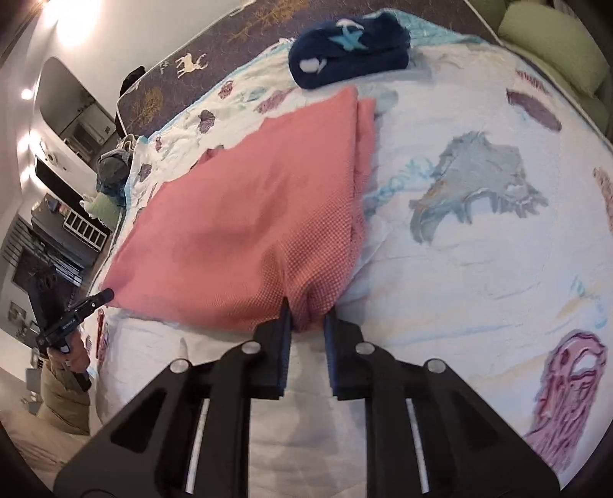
<question>Does the surface at (346, 341) fall at a range of less than 100 millimeters from the camera?</question>
<answer>yep</answer>
<question>I'm trying to figure out if the surface at (236, 117) or the surface at (128, 261) is closer to the camera. Which?</question>
<answer>the surface at (128, 261)</answer>
<question>Find the distance between the surface at (353, 298) and the camera.</question>
<answer>around 127 millimeters</answer>
<question>Please report the distance between the lens and the surface at (297, 377).</question>
<answer>around 116 millimeters</answer>
<question>please estimate depth for the surface at (418, 355)</question>
<answer>around 96 millimeters</answer>
<question>Need depth of the surface at (404, 105) from the camera.</question>
<answer>around 209 millimeters</answer>
<question>Please compute the straight-line distance between the surface at (128, 261) and the surface at (297, 377).</question>
<answer>around 293 millimeters</answer>
